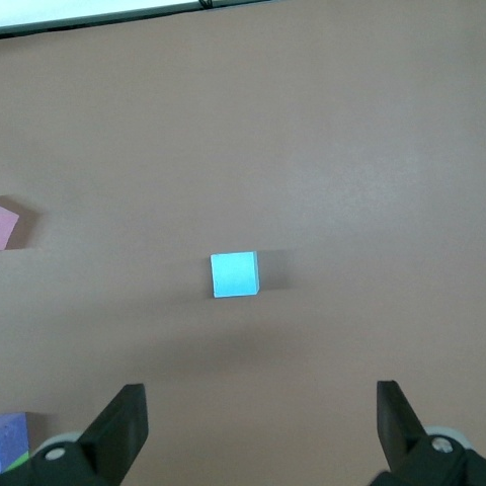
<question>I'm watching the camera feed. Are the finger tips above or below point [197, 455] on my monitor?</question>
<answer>above</answer>
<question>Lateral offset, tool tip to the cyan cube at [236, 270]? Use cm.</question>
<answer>5.8 centimetres left</answer>
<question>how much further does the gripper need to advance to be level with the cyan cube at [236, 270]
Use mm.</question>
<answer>376 millimetres</answer>
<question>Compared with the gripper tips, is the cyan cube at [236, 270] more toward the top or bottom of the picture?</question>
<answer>top</answer>
